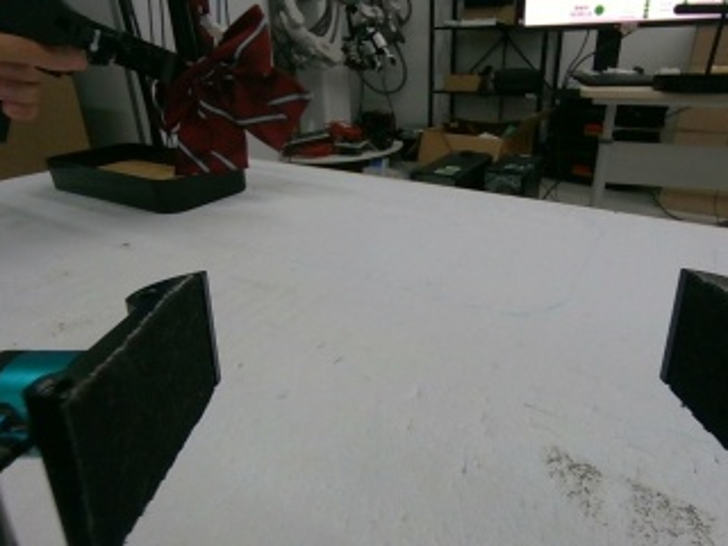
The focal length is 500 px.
The distance separating the shallow black tray at x=137, y=178 and the spot at pixel x=522, y=139 is roughly 247 centimeters.
The estimated depth of the shallow black tray at x=137, y=178 from the camera is 43 centimeters.
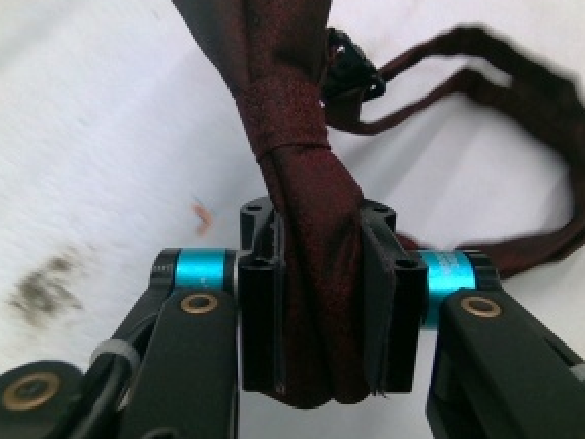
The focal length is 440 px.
The distance separating the spot at pixel x=104, y=303 and the dark red necktie at x=295, y=161 is roughly 9 centimeters.
The estimated depth of the dark red necktie at x=295, y=161 from the camera is 9 centimeters.
